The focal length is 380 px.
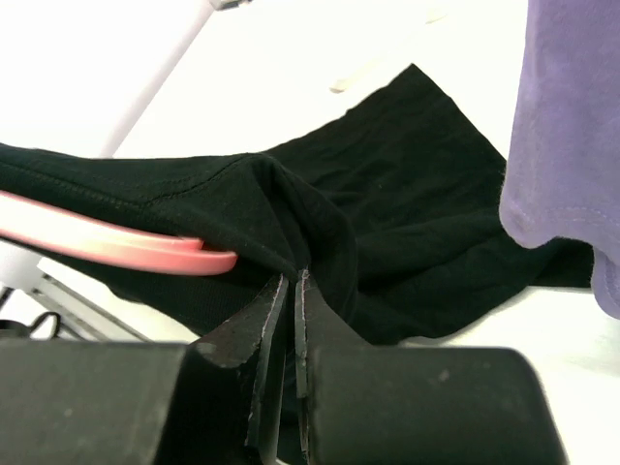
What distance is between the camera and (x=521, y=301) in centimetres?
30.4

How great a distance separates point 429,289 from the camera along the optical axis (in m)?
0.326

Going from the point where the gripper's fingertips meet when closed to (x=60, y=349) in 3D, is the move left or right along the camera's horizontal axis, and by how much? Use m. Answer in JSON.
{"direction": "left", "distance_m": 0.017}

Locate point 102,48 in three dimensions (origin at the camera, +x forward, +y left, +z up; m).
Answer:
(0.729, 0.405, 0.368)

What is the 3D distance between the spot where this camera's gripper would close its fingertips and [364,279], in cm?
20.9

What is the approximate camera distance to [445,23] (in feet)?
1.643

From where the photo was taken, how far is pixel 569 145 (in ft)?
0.391

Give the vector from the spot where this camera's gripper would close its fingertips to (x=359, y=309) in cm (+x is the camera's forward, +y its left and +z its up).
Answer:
(18.5, -5.0, -4.6)

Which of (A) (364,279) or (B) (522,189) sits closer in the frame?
(B) (522,189)

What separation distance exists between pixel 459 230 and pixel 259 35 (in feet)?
1.931

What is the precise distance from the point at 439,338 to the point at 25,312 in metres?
0.660

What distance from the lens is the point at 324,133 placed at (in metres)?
0.502

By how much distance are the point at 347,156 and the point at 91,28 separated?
0.600 meters

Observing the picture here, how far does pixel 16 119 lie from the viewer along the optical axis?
0.645m

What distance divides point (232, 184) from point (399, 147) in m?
0.316

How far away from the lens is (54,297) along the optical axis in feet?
2.071

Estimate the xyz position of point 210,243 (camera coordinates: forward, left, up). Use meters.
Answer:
(0.134, 0.035, -0.002)

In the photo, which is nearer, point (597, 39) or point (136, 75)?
point (597, 39)

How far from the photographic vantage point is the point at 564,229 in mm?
142

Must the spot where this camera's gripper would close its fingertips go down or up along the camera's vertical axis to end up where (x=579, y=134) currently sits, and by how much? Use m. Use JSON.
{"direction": "up", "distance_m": 0.048}

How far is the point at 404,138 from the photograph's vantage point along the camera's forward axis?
434mm

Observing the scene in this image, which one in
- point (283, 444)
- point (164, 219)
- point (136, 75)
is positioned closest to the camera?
point (283, 444)

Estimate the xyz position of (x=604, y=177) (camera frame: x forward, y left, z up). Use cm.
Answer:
(12.0, -9.5, 1.9)

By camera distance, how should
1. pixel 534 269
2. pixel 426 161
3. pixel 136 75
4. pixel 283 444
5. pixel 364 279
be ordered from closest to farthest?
pixel 283 444
pixel 534 269
pixel 364 279
pixel 426 161
pixel 136 75

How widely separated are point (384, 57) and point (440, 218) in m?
0.284

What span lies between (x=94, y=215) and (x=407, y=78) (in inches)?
17.54

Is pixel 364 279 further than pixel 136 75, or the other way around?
pixel 136 75
